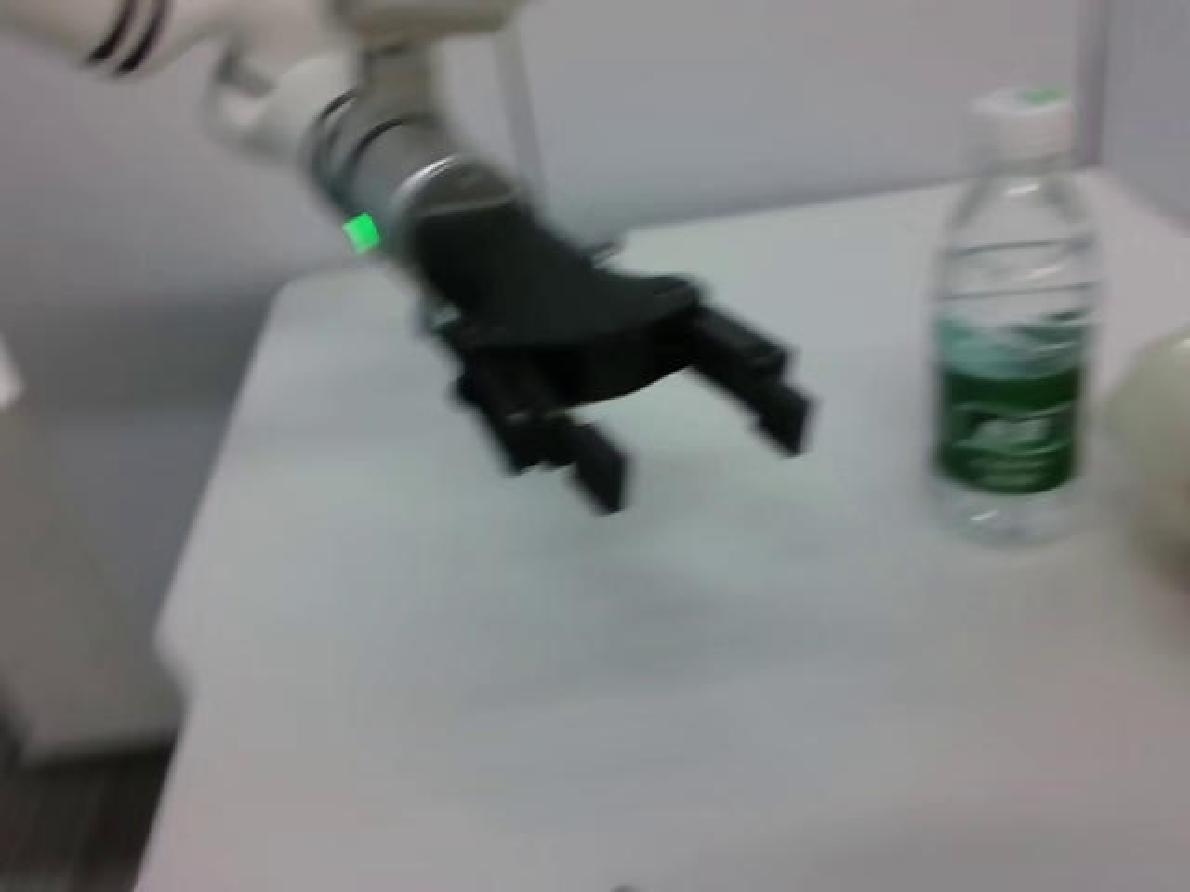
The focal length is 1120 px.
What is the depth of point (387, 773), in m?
0.395
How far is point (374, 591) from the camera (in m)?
0.483
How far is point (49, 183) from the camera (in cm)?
77.5
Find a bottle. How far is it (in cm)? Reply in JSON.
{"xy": [1008, 335], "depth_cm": 41.5}
